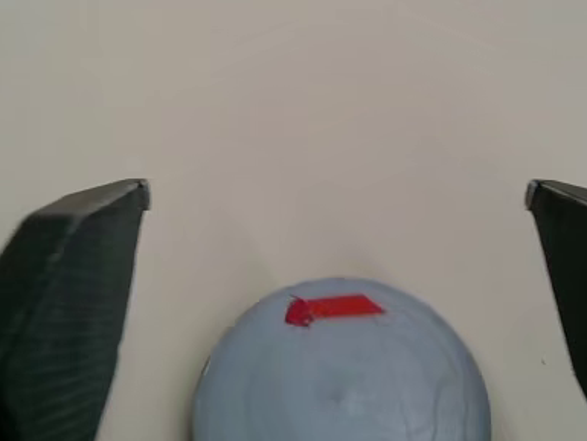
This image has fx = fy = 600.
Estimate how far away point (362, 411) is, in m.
0.089
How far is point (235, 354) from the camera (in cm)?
9.7
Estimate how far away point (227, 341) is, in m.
0.100
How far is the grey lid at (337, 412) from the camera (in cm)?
9.5
